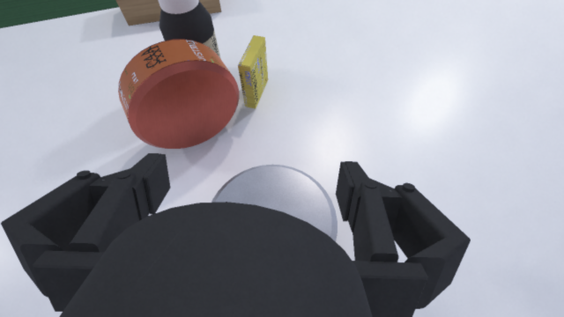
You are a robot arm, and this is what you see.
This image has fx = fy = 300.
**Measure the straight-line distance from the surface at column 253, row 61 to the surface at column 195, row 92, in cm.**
5.9

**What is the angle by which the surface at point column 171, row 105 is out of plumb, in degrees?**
0

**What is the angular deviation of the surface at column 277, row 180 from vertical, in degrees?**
90

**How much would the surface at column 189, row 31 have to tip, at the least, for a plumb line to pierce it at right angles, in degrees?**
65

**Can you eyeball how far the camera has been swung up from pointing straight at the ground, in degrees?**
32

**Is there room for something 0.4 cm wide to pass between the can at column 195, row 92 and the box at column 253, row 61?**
Yes

